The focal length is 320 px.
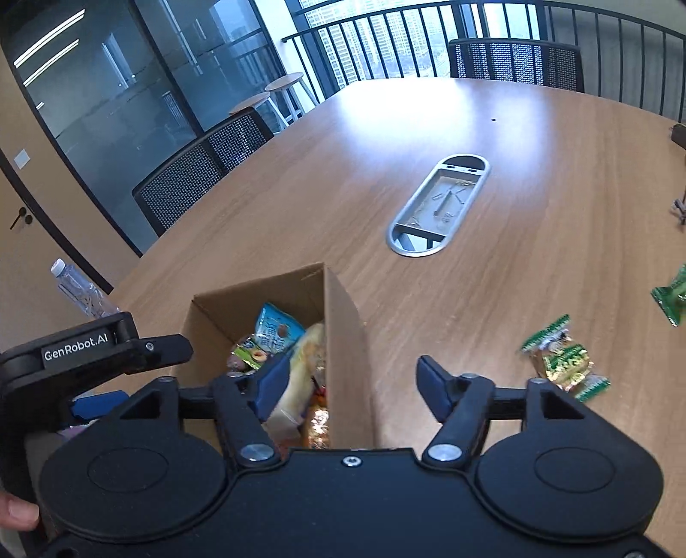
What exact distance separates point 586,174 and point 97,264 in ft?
7.19

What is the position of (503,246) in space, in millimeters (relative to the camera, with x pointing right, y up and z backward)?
(183, 46, -355)

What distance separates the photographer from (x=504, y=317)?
0.982 ft

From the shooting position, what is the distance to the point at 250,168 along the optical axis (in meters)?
0.73

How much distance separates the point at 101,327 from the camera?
102mm

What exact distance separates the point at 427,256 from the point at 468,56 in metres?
0.85

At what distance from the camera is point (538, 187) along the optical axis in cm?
39.8

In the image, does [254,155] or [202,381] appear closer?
[202,381]

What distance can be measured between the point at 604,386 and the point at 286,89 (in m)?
2.19

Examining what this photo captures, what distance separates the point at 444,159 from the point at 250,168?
0.47m

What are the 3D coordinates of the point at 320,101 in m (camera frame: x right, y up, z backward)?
(-0.238, 1.405, -2.172)

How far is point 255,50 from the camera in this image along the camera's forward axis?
1.81 meters

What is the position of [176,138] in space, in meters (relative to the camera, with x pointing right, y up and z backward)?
(-1.110, 0.927, -1.661)

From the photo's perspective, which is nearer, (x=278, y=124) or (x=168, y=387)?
(x=168, y=387)

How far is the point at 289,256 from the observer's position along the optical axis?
0.46 m

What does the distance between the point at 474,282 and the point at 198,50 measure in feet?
7.31

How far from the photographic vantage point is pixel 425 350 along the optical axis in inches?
12.04

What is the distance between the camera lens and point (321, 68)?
191.6 cm

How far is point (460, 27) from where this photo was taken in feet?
3.91

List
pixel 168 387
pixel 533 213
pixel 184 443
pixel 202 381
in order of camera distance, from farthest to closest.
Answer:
pixel 533 213, pixel 202 381, pixel 168 387, pixel 184 443

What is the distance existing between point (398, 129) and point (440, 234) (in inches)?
13.80

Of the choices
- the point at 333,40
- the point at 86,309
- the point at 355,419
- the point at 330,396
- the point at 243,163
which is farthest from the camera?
the point at 333,40

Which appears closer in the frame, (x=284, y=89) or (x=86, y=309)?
(x=86, y=309)
